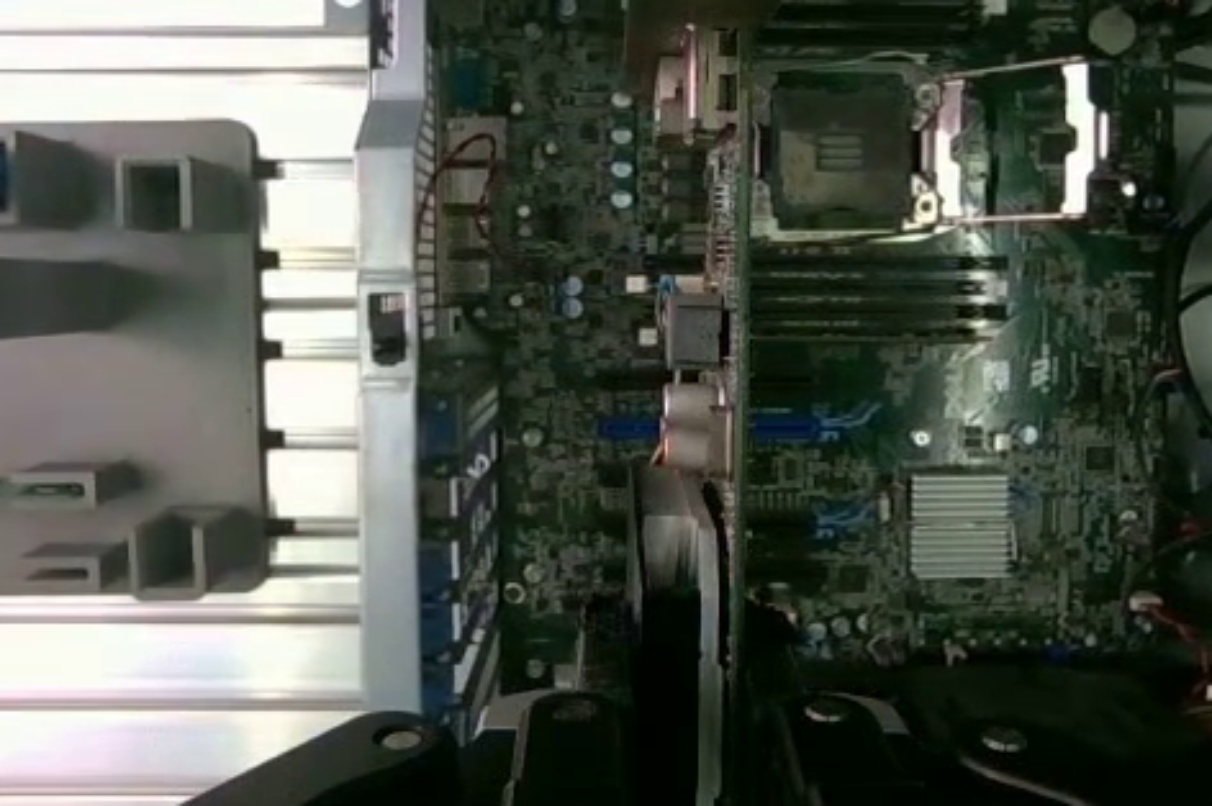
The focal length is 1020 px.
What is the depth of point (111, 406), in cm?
44.2
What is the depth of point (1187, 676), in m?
0.405
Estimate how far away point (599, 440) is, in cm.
43.0
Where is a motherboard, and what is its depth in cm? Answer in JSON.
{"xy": [941, 365], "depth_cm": 42.9}
